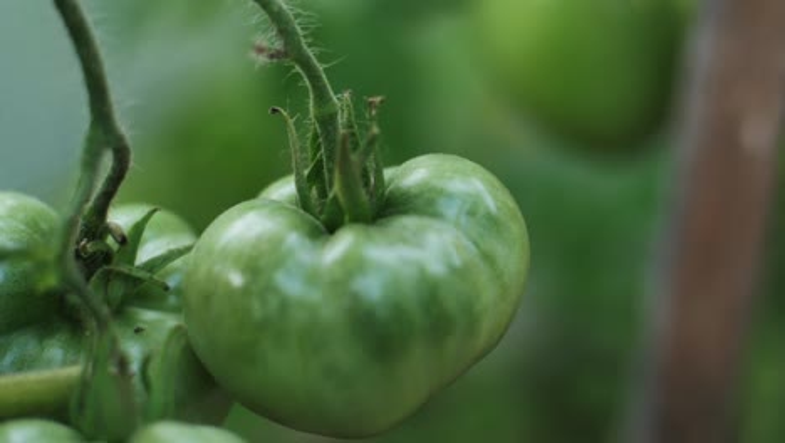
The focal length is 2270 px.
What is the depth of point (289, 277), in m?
0.49
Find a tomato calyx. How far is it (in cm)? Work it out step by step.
Pixel: (346, 173)
Endpoints: (334, 230), (344, 93)
Span in pixels = sqrt((344 - 334)^2 + (230 - 93)^2) = 137 px
True span: about 3.1 cm
Distance from the camera = focal length * true span / span in pixels = 2270 * 3.1 / 137 = 51.4 cm
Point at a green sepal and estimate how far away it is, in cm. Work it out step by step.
Pixel: (297, 165)
Endpoints: (282, 109), (311, 213)
Span in pixels = sqrt((311 - 282)^2 + (213 - 109)^2) = 108 px
True span: about 2.4 cm
Distance from the camera = focal length * true span / span in pixels = 2270 * 2.4 / 108 = 50.4 cm
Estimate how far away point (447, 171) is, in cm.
52.1
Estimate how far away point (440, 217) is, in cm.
50.9
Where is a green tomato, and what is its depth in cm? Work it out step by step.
Pixel: (358, 296)
Endpoints: (197, 349), (525, 242)
Span in pixels = sqrt((525 - 197)^2 + (349 - 242)^2) = 345 px
True span: about 7.5 cm
Distance from the camera = focal length * true span / span in pixels = 2270 * 7.5 / 345 = 49.3 cm
